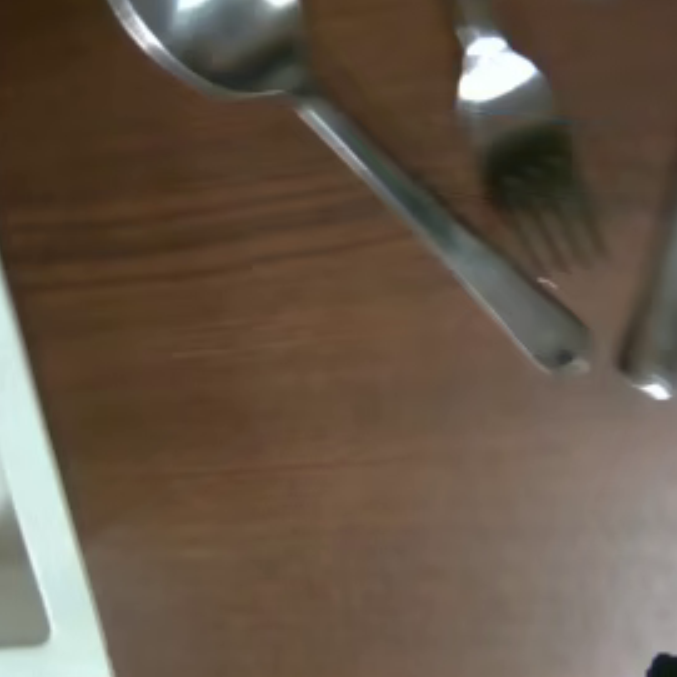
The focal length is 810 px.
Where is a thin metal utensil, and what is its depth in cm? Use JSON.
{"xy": [520, 136], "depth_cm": 24.6}
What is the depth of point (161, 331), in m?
0.284
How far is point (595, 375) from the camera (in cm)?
26.2
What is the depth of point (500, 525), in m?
0.282
